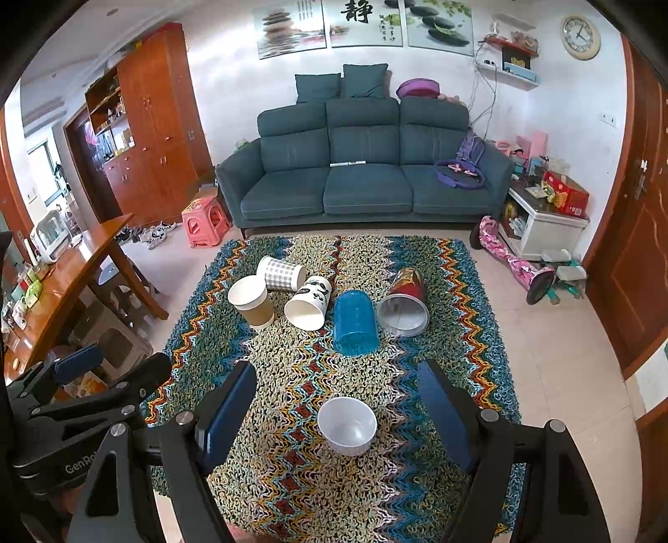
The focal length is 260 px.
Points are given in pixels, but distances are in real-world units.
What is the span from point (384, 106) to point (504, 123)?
116.0 cm

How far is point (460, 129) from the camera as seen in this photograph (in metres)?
1.61

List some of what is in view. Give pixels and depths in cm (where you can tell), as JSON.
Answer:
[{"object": "zigzag-patterned cloth", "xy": [292, 480], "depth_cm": 27.9}, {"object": "pink stool", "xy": [205, 221], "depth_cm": 178.6}, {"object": "checked cup", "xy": [282, 273], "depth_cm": 49.3}, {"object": "small white cup", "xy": [347, 424]}, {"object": "white panda cup", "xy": [309, 302], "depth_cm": 41.8}, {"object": "wooden table", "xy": [63, 275]}]

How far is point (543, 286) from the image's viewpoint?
3.801 feet

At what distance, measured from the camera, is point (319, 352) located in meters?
0.42

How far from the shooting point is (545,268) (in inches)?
43.47

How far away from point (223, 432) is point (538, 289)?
1.63 metres

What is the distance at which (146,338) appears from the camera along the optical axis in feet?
4.29

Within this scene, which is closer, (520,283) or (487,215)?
(520,283)

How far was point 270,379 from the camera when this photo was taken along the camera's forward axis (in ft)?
1.30

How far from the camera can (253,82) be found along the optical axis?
1.58 meters

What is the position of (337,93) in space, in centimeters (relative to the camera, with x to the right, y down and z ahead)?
(-0.4, -162.3, 160.9)

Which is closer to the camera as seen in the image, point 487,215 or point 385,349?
point 385,349

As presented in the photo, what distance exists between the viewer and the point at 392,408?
349 millimetres

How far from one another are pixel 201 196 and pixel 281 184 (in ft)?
2.63

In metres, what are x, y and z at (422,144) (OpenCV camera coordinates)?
(0.657, -1.171, 1.680)

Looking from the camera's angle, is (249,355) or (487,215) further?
(487,215)

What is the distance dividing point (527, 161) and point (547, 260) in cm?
101.7
